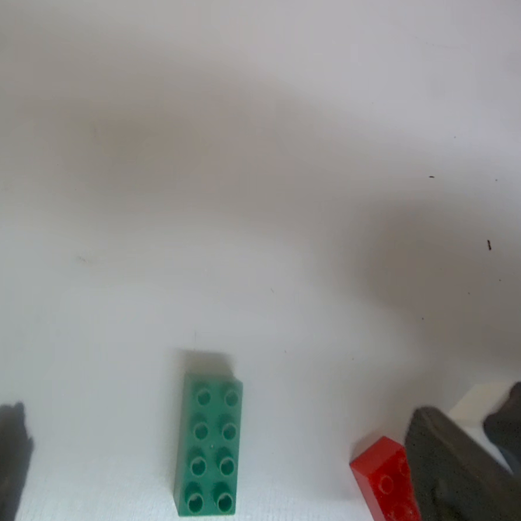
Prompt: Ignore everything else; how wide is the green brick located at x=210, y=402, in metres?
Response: 0.033 m.

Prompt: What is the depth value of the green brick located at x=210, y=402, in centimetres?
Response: 21.9 cm.

